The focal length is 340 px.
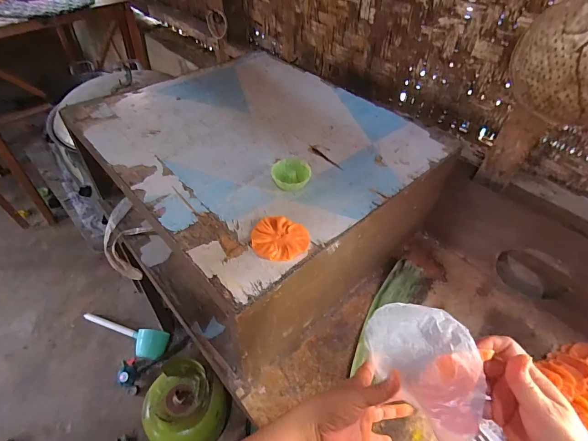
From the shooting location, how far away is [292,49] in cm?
108.4

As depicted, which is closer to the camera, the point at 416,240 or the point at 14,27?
the point at 416,240

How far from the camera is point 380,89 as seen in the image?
0.93 metres

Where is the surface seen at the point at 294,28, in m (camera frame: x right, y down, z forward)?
(0.001, -0.590, 1.031)

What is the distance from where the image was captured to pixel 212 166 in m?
0.56

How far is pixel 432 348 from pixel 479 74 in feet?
2.12

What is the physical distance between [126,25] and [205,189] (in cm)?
133.1

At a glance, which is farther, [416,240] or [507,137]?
[416,240]

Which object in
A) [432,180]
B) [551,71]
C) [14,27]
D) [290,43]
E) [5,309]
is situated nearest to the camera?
[551,71]

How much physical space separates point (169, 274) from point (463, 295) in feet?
1.97

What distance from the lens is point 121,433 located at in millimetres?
1152

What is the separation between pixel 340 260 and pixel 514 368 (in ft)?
0.84

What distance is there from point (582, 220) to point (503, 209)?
14.2 cm

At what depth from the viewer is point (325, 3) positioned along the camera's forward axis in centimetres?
90.2

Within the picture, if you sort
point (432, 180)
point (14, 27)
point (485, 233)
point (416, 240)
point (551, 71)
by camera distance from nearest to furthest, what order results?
point (551, 71) < point (432, 180) < point (485, 233) < point (416, 240) < point (14, 27)

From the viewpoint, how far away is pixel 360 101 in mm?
734

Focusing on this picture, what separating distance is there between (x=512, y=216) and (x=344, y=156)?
0.34 metres

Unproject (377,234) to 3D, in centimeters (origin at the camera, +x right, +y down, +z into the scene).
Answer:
(14.3, 2.5, 58.8)

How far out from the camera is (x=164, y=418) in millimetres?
943

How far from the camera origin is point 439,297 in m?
0.69

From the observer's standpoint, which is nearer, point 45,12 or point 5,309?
point 45,12

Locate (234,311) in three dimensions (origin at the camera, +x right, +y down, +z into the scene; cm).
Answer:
(-7.0, 10.7, 38.8)

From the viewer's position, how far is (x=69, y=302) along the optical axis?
1.42 m
